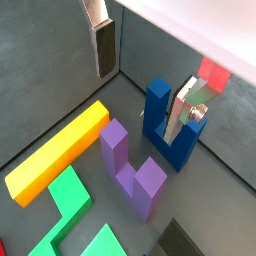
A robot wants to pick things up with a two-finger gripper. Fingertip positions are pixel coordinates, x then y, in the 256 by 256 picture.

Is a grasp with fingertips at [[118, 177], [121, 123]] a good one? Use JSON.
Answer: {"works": true}

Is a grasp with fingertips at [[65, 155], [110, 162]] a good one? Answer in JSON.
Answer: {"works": false, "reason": "finger_hits_object"}

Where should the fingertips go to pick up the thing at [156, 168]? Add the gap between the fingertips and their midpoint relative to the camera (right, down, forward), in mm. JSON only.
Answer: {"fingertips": [[117, 198], [152, 153]], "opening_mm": 74, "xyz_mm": [17, 49, 227]}

